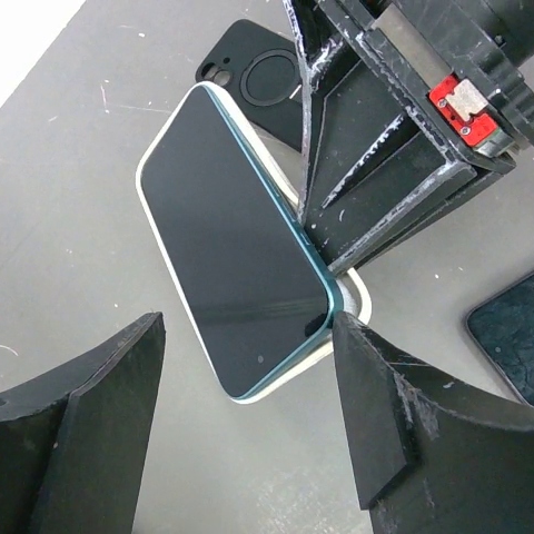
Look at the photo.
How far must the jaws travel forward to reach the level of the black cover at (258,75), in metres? about 0.293 metres
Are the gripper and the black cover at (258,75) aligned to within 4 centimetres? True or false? false
